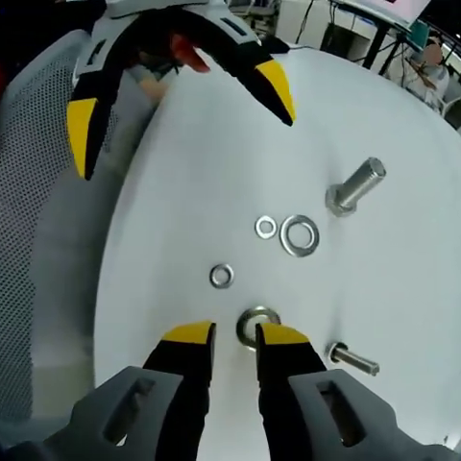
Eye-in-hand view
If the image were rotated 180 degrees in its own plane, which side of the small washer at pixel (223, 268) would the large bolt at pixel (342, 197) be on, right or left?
Left.
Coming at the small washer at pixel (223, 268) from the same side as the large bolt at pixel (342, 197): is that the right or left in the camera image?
Right.
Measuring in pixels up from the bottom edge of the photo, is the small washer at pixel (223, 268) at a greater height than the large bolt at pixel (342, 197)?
No.
